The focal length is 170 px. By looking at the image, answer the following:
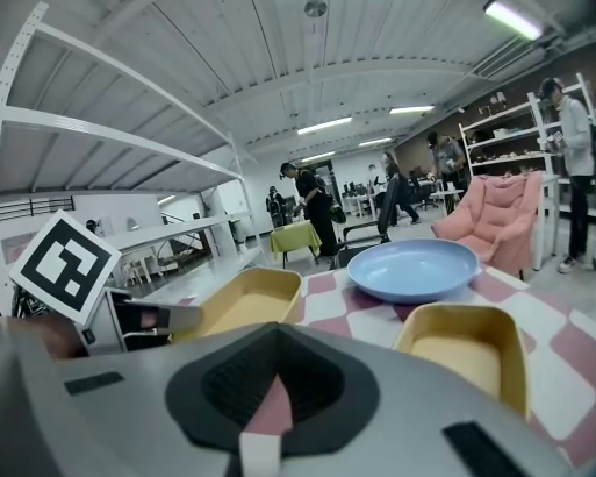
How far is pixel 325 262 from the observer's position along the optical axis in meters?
2.658

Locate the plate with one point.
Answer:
[413,268]

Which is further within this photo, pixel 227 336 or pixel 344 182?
pixel 344 182

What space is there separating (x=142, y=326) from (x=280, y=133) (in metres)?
4.749

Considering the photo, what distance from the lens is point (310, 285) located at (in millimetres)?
404

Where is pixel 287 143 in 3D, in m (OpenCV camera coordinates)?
(-0.266, -2.727, 4.687)

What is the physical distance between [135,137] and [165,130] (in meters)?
0.761

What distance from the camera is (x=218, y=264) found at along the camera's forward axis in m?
1.486

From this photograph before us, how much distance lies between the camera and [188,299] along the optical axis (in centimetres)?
47.8

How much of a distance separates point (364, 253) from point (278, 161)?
17.054ft

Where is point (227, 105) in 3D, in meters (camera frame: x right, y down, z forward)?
(-1.022, -2.015, 2.136)

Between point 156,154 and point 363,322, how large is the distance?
1057 millimetres

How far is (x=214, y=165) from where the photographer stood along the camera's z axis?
124.4 centimetres

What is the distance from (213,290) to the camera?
0.865 meters

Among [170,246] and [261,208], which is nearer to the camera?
[170,246]

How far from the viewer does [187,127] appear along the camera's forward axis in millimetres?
1140

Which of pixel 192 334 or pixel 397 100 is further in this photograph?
pixel 397 100

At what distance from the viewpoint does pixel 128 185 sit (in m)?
0.884
